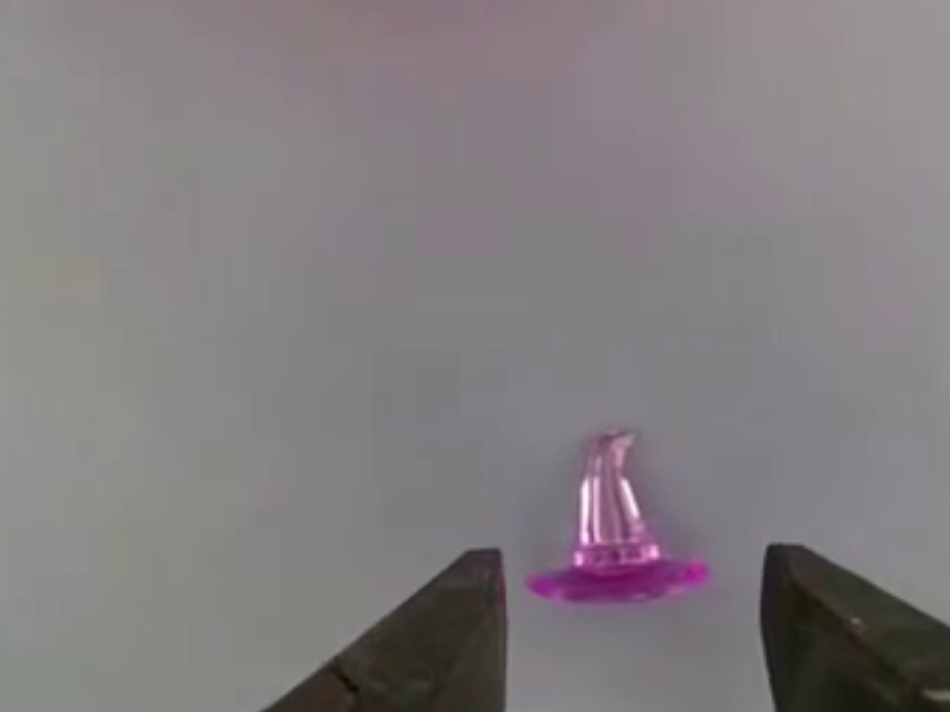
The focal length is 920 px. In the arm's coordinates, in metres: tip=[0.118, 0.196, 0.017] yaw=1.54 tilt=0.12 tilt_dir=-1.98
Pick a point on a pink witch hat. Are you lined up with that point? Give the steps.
Pink witch hat: pixel (612, 529)
Where the gripper would land: (636, 542)
Error right in the picture ≈ -0.003 m
Error up in the picture ≈ 0.001 m
Picture right, in the arm's axes = (cos(yaw), sin(yaw)) = (cos(1.54), sin(1.54)) = (0.031, 1.000)
Picture up, in the arm's axes = (-sin(yaw), cos(yaw)) = (-1.000, 0.031)
Move = error right × picture right + error up × picture up = -0.003 × (0.031, 1.000) + 0.001 × (-1.000, 0.031) = (-0.001, -0.003) m
New position = tip + move = (0.118, 0.196) + (-0.001, -0.003) = (0.117, 0.193) m
Length of the move = √((-0.001)² + (-0.003)²) = 0.003 m
Lined up (within 0.02 m)? 0.003 < 0.02, so yes
